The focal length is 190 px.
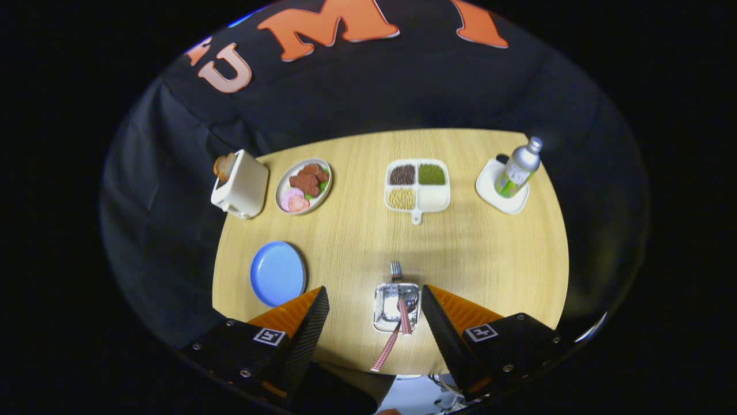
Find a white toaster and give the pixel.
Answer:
(240, 184)

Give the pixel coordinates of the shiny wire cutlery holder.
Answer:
[392,309]

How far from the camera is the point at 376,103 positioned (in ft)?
1.711

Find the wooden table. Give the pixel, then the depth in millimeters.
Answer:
(478, 253), 338 millimeters

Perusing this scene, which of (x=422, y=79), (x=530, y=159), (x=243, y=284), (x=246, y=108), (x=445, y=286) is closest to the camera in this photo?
(x=530, y=159)

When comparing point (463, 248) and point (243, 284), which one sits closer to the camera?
point (463, 248)

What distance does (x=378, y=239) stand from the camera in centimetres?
41.2

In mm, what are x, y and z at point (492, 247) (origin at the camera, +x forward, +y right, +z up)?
(334, 250, -78)

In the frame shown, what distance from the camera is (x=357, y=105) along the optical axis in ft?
1.765

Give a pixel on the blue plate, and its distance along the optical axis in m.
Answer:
(277,272), 0.433 m

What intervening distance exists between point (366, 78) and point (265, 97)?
0.399 meters

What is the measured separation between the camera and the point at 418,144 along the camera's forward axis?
0.503 metres

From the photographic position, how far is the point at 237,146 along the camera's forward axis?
0.785m

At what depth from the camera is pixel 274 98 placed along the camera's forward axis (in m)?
0.506

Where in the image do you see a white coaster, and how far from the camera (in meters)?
(494, 196), 0.373 meters

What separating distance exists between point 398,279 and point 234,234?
592 millimetres

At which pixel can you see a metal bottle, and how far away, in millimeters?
[518, 168], 262 millimeters

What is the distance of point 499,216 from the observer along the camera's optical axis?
35.5 cm

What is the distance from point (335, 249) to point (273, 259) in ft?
0.630

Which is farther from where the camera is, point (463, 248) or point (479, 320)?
point (463, 248)

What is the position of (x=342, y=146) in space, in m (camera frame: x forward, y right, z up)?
(0.591, -0.102, 0.266)

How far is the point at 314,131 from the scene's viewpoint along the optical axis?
69.2 cm

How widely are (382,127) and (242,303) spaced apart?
85.2 centimetres
